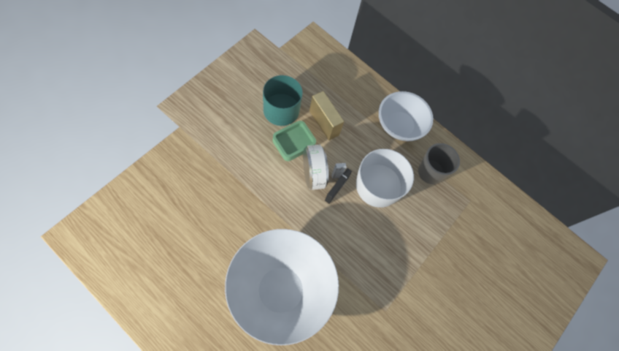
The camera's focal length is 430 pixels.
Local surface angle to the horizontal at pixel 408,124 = 0 deg
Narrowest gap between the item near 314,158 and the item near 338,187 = 1.0 cm
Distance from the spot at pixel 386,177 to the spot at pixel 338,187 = 11.9 cm
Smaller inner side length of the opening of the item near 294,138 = 5.2 cm
